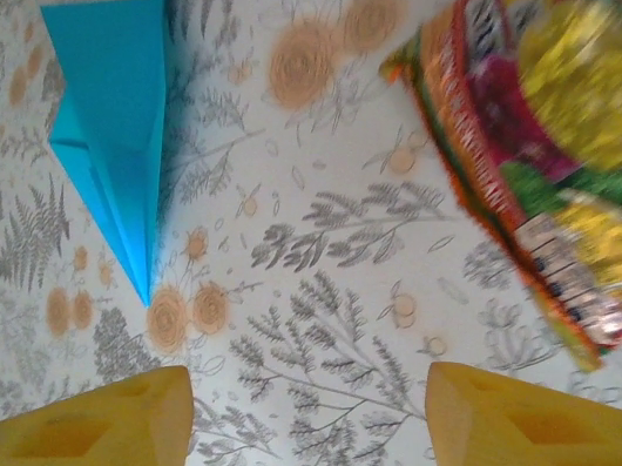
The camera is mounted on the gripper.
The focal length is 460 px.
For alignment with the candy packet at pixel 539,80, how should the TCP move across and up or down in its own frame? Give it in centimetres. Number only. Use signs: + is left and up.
-6.9, 5.0

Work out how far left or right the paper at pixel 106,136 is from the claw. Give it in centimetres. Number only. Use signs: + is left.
12.1

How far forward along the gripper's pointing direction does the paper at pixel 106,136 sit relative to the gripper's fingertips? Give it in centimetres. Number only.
20.6

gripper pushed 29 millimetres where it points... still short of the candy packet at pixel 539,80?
yes

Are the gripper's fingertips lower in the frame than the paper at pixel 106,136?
yes

